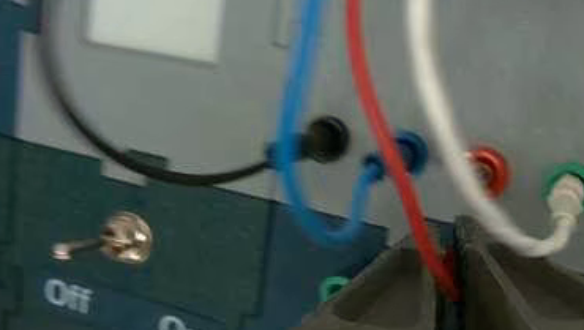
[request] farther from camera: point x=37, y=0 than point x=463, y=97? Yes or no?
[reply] yes
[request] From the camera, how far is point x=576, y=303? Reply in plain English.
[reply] Estimated at 89 mm.
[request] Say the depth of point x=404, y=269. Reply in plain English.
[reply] Looks like 107 mm.
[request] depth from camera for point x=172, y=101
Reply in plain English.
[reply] Approximately 218 mm.
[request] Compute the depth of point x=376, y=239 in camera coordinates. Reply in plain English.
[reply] Approximately 192 mm.
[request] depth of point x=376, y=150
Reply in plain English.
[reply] Depth: 188 mm.
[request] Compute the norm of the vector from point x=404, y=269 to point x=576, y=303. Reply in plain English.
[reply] ~28 mm
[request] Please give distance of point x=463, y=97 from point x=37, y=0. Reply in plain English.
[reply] Roughly 148 mm in a straight line.
